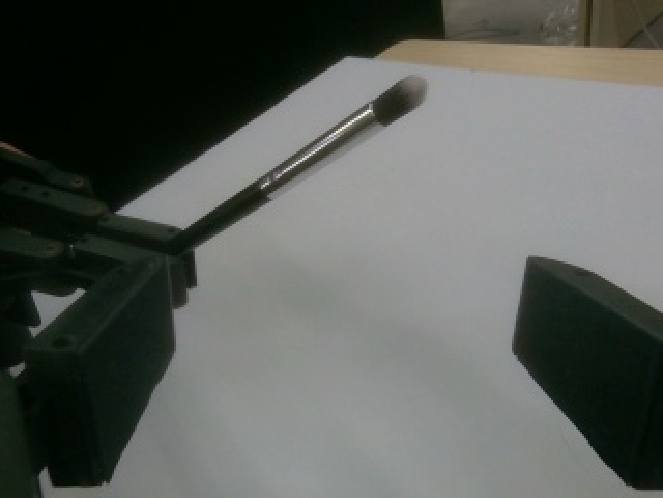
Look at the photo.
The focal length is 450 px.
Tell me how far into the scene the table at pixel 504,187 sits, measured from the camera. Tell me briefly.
Approximately 32.0 cm.
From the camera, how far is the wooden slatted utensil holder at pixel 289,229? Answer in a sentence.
I can't see the wooden slatted utensil holder here.
